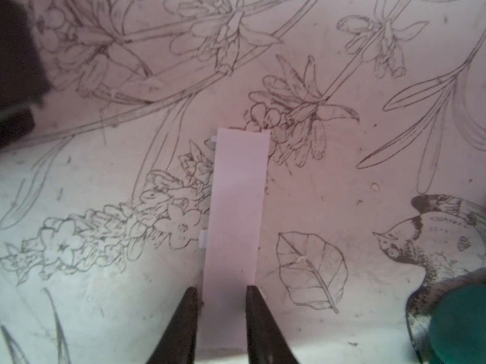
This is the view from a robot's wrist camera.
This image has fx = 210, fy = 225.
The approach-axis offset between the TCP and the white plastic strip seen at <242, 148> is 2.7 centimeters.
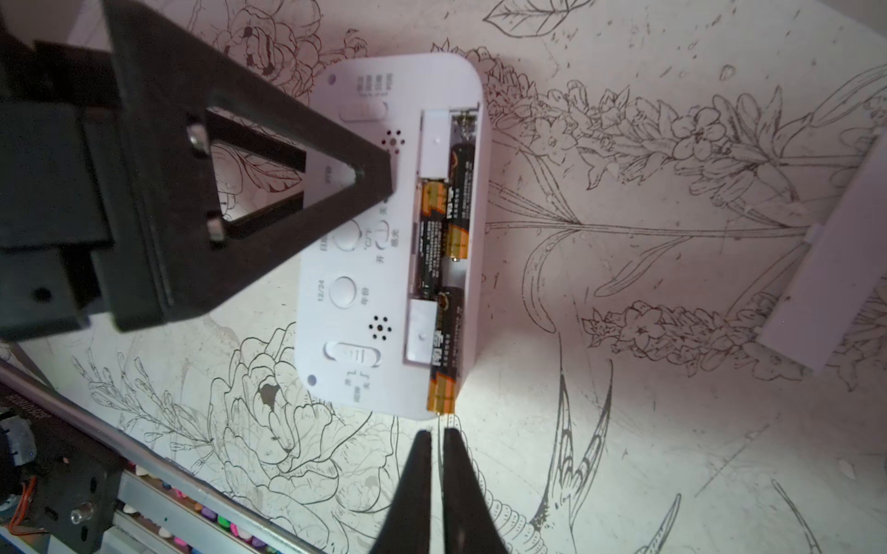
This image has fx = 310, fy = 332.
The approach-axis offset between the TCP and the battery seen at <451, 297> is 4.3 centimeters.
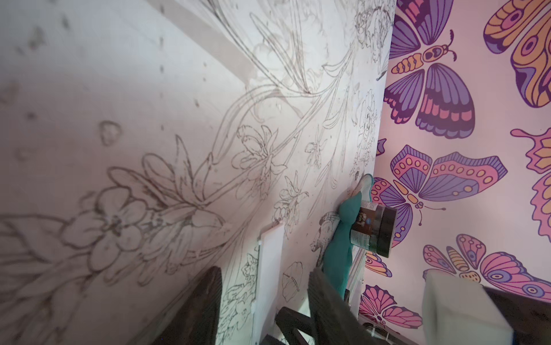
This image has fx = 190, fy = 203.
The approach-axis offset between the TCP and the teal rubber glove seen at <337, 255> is 10.1 centimeters.
